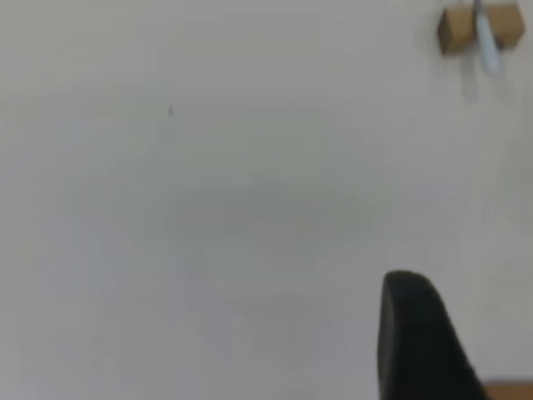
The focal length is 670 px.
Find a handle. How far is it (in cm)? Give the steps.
Position in the image: (488, 47)
Edge pixels: (480, 11), (495, 76)
Span in the image = √((495 − 480)² + (76 − 11)²) = 67 px
Actual span ≈ 5.5 cm
Distance from the camera = focal length × actual span ÷ span in the image = 670 × 5.5 ÷ 67 = 55.0 cm
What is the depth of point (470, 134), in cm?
54.6
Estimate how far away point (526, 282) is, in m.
0.490
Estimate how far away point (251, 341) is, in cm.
47.4
